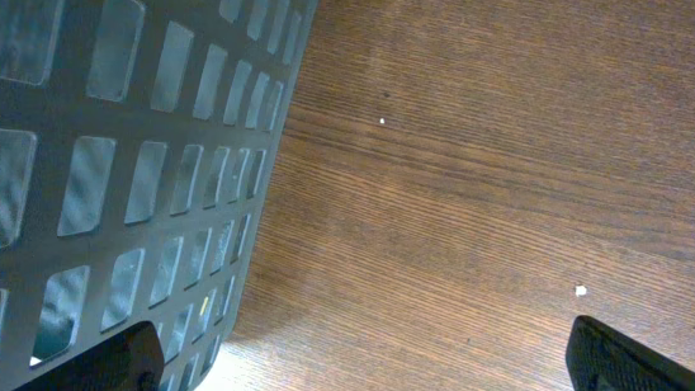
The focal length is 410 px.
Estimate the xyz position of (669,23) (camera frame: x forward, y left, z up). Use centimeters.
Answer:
(21.5, -17.6, 9.4)

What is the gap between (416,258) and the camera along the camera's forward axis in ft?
0.844

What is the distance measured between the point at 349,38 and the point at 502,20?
94mm

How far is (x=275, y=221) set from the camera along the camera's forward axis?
28.2 cm

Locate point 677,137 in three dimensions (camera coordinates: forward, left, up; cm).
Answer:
(21.6, -18.2, 3.2)

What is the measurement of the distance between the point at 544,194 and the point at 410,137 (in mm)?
87

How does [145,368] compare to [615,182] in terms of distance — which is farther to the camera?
[615,182]

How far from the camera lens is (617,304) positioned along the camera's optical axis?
226mm

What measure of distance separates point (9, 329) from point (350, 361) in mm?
203

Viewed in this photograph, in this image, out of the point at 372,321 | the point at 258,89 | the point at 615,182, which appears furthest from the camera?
the point at 372,321

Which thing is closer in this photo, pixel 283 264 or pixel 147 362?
pixel 147 362

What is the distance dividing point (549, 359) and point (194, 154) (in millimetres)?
225

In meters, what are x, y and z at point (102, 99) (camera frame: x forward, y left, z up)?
(0.110, 0.064, 0.025)

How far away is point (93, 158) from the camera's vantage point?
0.113 meters

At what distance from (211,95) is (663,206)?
240 mm

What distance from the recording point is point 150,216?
5.69 inches

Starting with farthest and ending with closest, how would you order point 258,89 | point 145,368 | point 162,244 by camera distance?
point 258,89 → point 162,244 → point 145,368

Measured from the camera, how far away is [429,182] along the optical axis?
9.97 inches

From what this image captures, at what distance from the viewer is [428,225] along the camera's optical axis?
254mm

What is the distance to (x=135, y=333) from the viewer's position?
0.088 m

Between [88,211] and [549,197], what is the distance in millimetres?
224

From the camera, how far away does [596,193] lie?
0.228 m

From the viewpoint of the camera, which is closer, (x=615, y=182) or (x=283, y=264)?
(x=615, y=182)
